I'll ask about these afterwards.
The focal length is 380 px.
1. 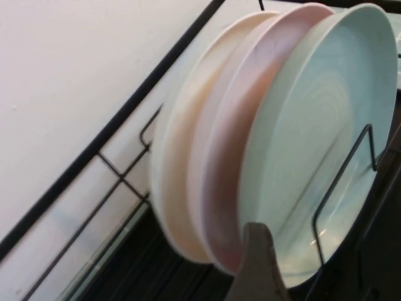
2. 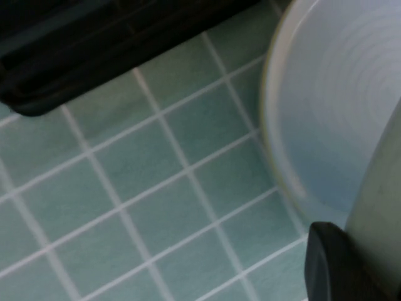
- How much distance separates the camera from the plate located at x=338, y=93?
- Around 24.9 centimetres
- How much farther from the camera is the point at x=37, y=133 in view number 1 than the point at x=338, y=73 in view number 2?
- 5.4 centimetres
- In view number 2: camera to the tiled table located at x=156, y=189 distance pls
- Around 24.6 centimetres
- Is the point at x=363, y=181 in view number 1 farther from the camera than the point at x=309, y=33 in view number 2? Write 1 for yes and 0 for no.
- 1
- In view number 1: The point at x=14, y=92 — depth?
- Around 27.8 centimetres
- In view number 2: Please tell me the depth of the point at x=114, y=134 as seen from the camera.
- Around 24.2 centimetres
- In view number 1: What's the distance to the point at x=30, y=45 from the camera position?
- Around 27.6 centimetres
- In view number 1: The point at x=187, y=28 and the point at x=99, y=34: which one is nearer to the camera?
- The point at x=99, y=34
